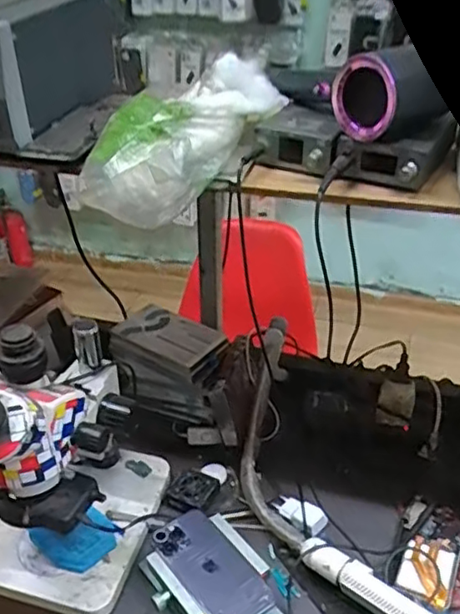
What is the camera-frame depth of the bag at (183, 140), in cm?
63.1
